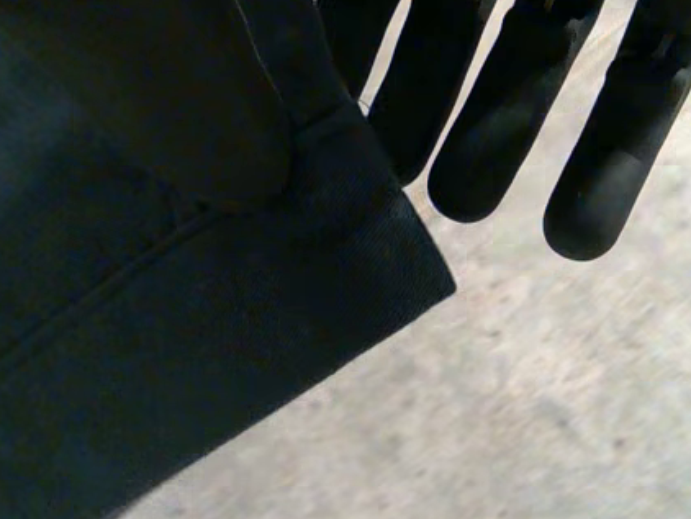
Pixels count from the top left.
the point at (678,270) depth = 749 mm.
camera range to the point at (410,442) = 759 mm.
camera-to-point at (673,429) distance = 708 mm.
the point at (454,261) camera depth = 804 mm.
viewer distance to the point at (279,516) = 767 mm.
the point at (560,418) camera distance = 733 mm.
